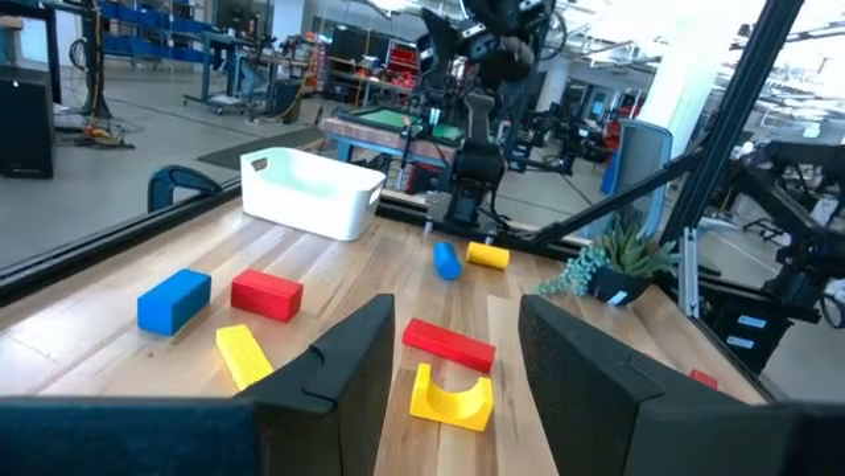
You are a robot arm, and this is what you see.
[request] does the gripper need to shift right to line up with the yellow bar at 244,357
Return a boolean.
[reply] False
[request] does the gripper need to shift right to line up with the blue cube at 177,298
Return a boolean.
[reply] False
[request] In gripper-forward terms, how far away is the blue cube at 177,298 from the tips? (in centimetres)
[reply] 23 centimetres.
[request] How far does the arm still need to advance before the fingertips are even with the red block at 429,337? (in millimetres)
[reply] 266 millimetres.
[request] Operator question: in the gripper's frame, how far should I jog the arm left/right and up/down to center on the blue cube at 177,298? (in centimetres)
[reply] The gripper should go 22 centimetres to the left and 11 centimetres down.
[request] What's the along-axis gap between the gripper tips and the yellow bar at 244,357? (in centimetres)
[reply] 19 centimetres.
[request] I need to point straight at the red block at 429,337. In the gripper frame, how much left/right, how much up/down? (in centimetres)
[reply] Left: 1 centimetre, then down: 18 centimetres.
